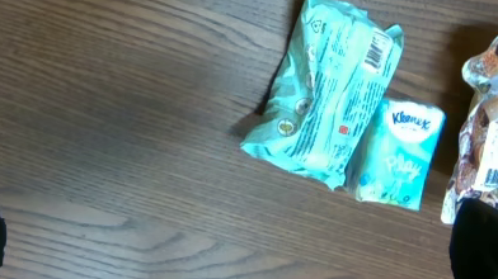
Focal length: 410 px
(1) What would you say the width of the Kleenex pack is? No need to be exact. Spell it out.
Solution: five centimetres
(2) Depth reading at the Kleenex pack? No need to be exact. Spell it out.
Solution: twenty-seven centimetres
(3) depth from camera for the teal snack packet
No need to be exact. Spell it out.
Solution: twenty-seven centimetres
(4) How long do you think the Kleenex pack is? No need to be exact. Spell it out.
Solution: seven centimetres
